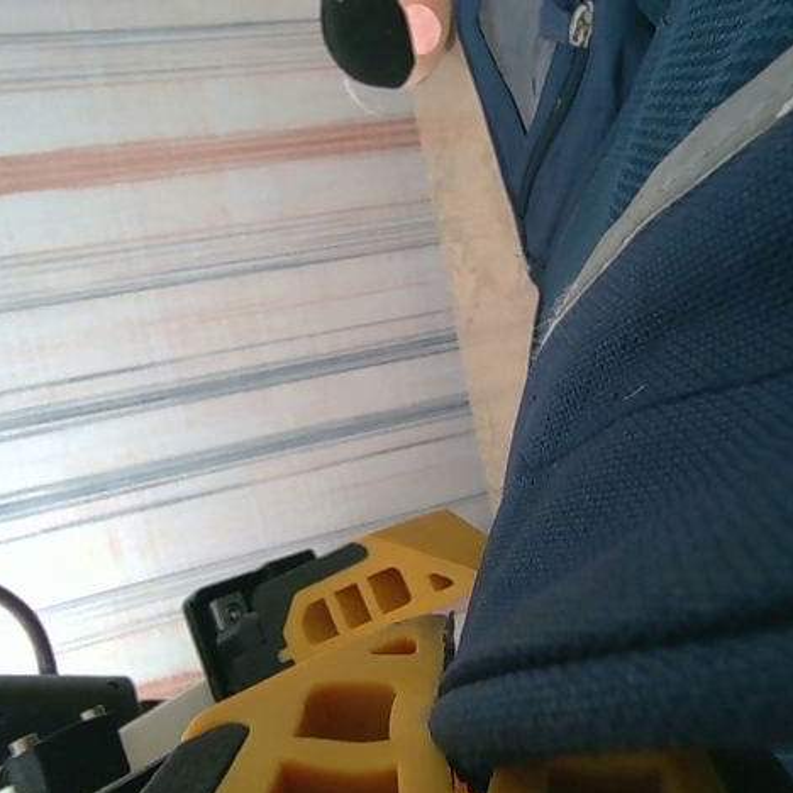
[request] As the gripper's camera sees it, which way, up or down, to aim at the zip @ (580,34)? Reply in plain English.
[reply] Nudge it up.
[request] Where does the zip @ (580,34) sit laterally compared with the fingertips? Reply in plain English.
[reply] Just about 3.4cm right.
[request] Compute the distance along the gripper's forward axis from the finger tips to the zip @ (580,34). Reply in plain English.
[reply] The zip @ (580,34) is 18.6cm ahead.
